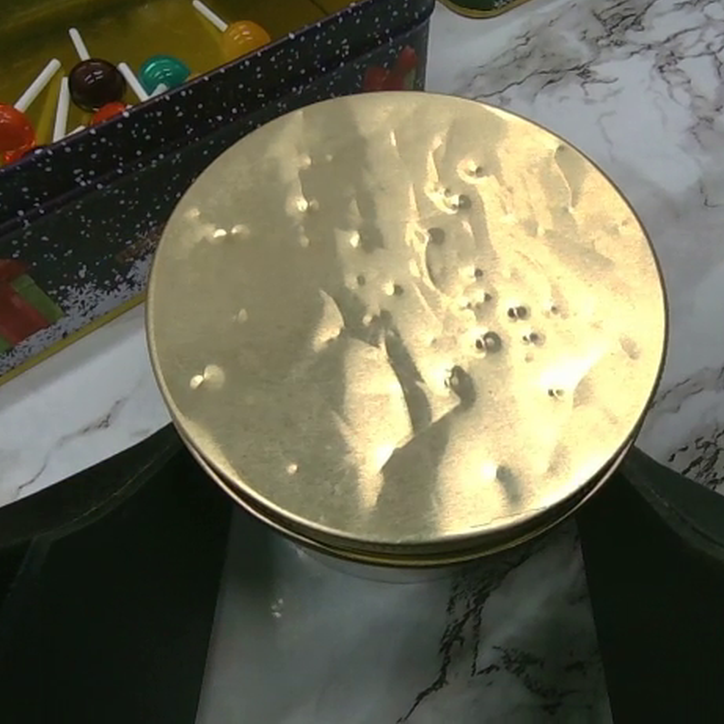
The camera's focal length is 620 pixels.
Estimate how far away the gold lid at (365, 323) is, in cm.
9.5
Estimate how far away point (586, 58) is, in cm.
22.3
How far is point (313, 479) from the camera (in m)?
0.082
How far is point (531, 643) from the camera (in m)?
0.136
